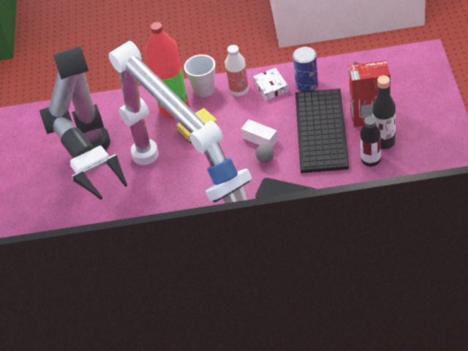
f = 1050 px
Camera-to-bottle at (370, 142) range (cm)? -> 272
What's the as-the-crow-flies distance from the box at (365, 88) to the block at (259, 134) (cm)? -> 31
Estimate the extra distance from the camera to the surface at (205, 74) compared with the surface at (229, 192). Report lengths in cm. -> 44
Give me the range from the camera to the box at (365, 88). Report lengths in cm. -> 279
